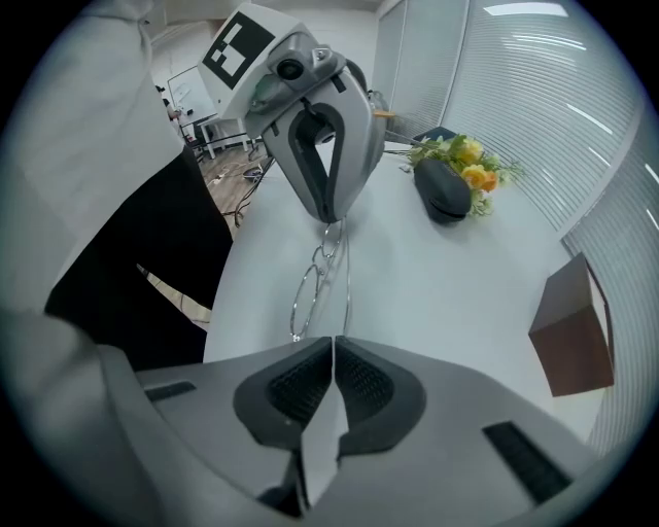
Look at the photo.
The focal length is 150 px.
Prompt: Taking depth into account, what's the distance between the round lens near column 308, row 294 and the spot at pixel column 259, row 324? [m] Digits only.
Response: 0.052

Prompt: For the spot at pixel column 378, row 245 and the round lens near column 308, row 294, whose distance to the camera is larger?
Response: spot at pixel column 378, row 245

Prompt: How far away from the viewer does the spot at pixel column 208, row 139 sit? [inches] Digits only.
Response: 92.3

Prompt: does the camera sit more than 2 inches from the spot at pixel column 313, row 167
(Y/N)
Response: Y

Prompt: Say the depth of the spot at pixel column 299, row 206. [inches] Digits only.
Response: 8.7

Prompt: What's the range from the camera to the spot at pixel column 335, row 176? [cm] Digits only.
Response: 10.8

